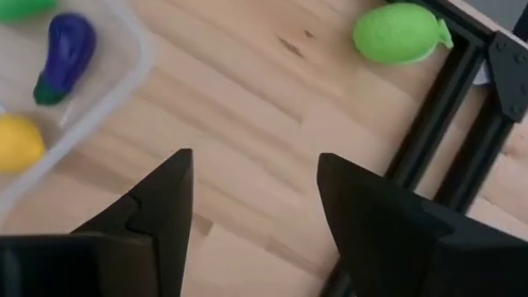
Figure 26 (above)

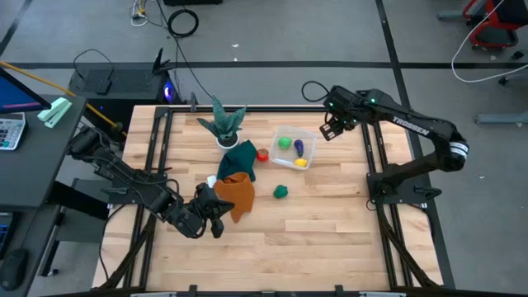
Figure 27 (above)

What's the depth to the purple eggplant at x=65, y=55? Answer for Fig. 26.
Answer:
~10.0 inches
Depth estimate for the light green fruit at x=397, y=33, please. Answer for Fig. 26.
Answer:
~11.0 inches
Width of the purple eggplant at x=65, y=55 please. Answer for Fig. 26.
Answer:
~1.1 inches
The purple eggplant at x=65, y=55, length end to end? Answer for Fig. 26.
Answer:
~2.8 inches
